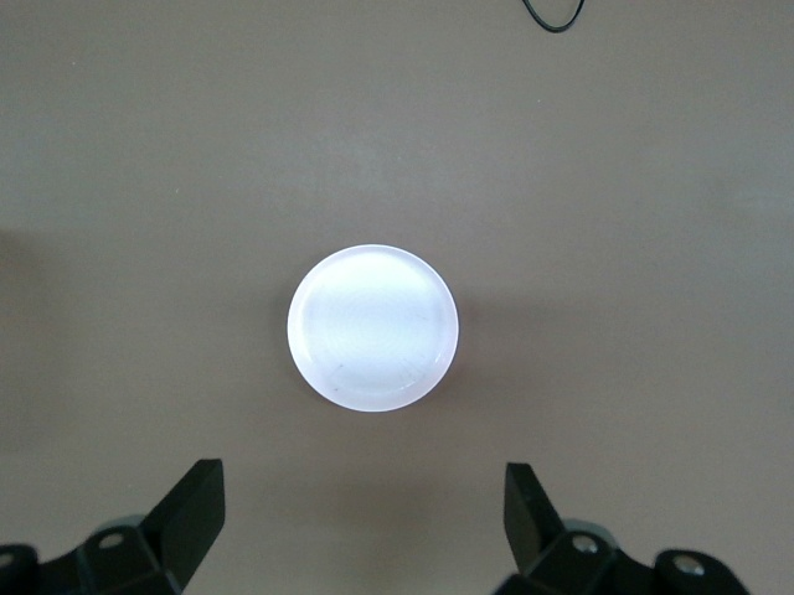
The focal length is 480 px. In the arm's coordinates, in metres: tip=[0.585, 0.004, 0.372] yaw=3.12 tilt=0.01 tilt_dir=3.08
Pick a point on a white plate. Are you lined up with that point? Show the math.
White plate: pixel (374, 315)
Where the gripper would land: (384, 314)
Offset right in the image ≈ -0.012 m
Offset up in the image ≈ -0.001 m
Image right, in the arm's axes = (cos(yaw), sin(yaw)) = (cos(3.12), sin(3.12)) = (-1.000, 0.022)
Image up, in the arm's axes = (-sin(yaw), cos(yaw)) = (-0.022, -1.000)
Move = offset right * image right + offset up * image up = -0.012 * (-1.000, 0.022) + (-0.001) * (-0.022, -1.000) = (0.012, 0.001) m
Target = tip + move = (0.585, 0.004) + (0.012, 0.001) = (0.597, 0.005) m
Length of the move = sqrt(0.012^2 + 0.001^2) = 0.012 m
Lined up (within 0.02 m)? 0.012 < 0.02, so yes
